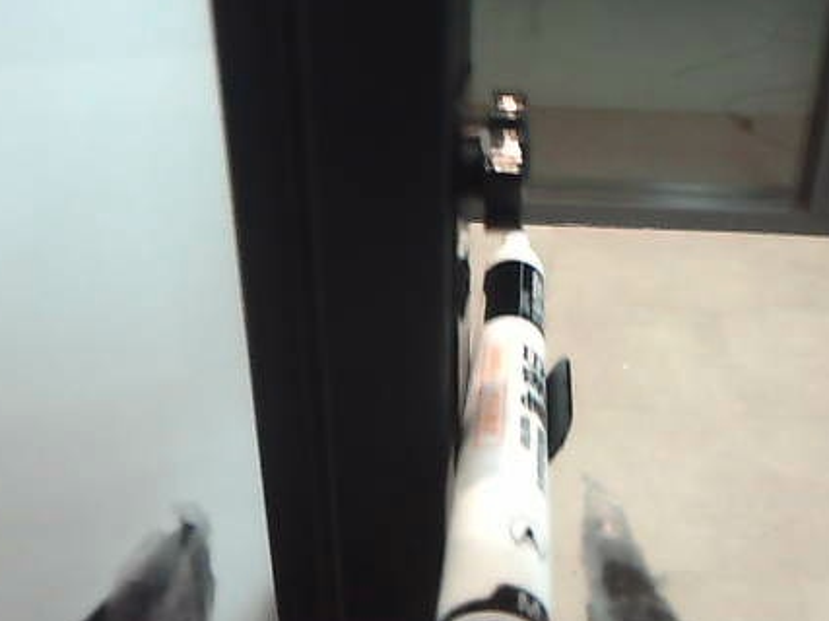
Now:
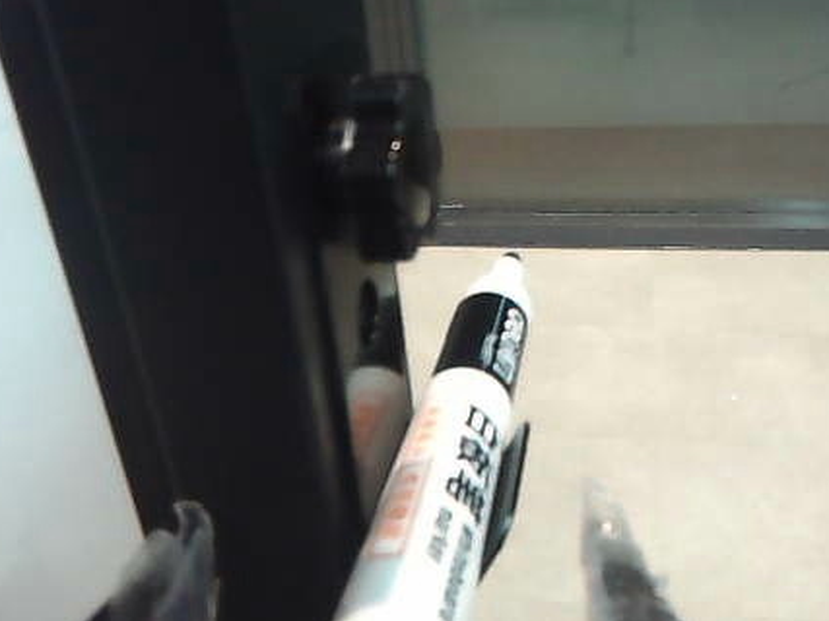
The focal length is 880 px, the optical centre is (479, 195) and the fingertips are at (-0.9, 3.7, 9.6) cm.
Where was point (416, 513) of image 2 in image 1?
[505, 418]
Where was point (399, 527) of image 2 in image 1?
[495, 427]
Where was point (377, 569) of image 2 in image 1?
[486, 453]
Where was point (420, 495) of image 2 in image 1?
[504, 406]
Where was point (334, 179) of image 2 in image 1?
[477, 173]
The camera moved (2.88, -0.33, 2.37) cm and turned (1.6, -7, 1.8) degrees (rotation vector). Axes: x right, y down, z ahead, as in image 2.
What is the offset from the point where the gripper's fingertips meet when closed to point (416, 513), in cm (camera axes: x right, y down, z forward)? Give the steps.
Match in image 1: (505, 418)
Lens distortion: small
Corrected for the turn = (505, 418) rotated by (-1.6, 7, -1.8) degrees = (622, 444)
Shift in x = 622 − 416 = 206 px
Pixels from centre = 622 − 479 = 143 px
Depth = (focal length × move right − pixels from centre × move ahead) / shift = (880 × 2.88 − 143 × 2.37) / 206 = (2534.4 − 338.91) / 206 = 2195.49 / 206 = 10.7 cm
Right of the camera = (x − centre x) × depth / focal length = (416 − 479) × 10.7 / 880 = -0.8 cm
Down from the camera = (y − centre y) × depth / focal length = (513 − 195) × 10.7 / 880 = 3.9 cm
Offset = (right, down, depth) − fingertips = (-0.8, 3.9, 10.7) − (-0.9, 3.7, 9.6) = (0.1, 0.2, 1.1) cm
Between the fingers? maybe
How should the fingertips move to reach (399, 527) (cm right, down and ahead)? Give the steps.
Match in image 1: (495, 427)
Lens distortion: small
Corrected for the turn = (495, 427) rotated by (-1.6, 7, -1.8) degrees = (612, 454)
Shift in x = 612 − 399 = 213 px
Pixels from centre = 612 − 479 = 133 px
Depth = (focal length × move right − pixels from centre × move ahead) / shift = (880 × 2.88 − 133 × 2.37) / 213 = (2534.4 − 315.21) / 213 = 2219.19 / 213 = 10.4 cm
Right of the camera = (x − centre x) × depth / focal length = (399 − 479) × 10.4 / 880 = -0.9 cm
Down from the camera = (y − centre y) × depth / focal length = (527 − 195) × 10.4 / 880 = 3.9 cm
Offset = (right, down, depth) − fingertips = (-0.9, 3.9, 10.4) − (-0.9, 3.7, 9.6) = (0.0, 0.2, 0.8) cm
Between the fingers? maybe
